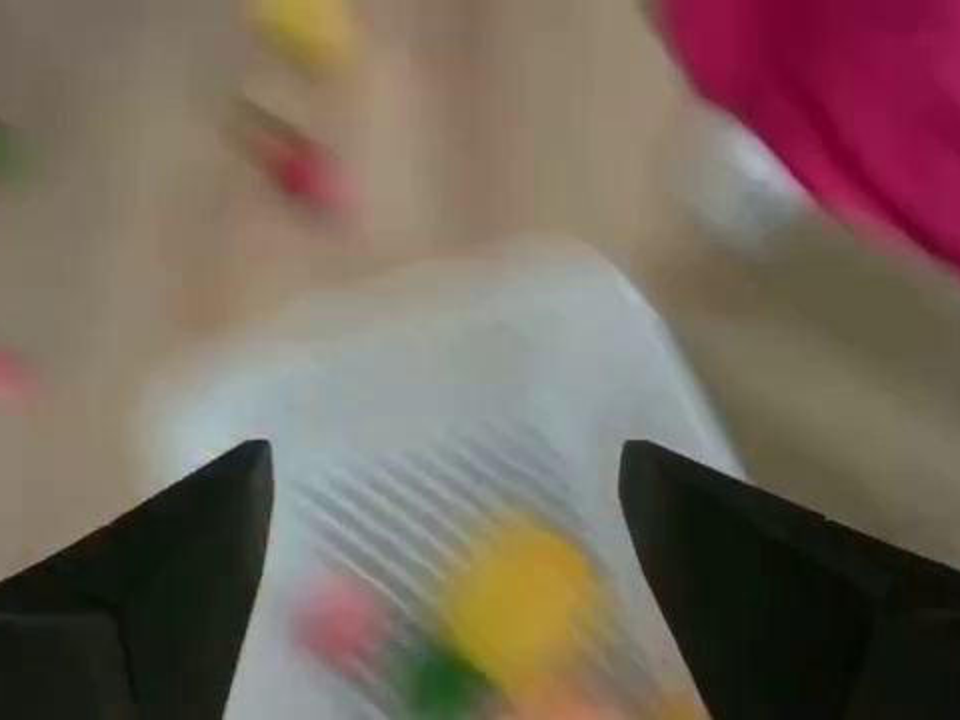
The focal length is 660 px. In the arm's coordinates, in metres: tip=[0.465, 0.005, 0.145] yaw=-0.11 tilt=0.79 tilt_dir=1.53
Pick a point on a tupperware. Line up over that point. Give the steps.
Tupperware: pixel (427, 429)
Spot straight below the gripper: (463, 560)
Error right in the picture ≈ -0.012 m
Error up in the picture ≈ 0.055 m
Picture right, in the arm's axes = (cos(yaw), sin(yaw)) = (cos(-0.11), sin(-0.11)) = (0.994, -0.110)
Picture up, in the arm's axes = (-sin(yaw), cos(yaw)) = (0.110, 0.994)
Move = error right × picture right + error up × picture up = -0.012 × (0.994, -0.110) + 0.055 × (0.110, 0.994) = (-0.006, 0.056) m
Goal = tip + move = (0.465, 0.005) + (-0.006, 0.056) = (0.459, 0.061) m
Length of the move = √((-0.006)² + 0.056²) = 0.056 m
Lined up already (within 0.02 m)? 0.056 ≥ 0.02, so no
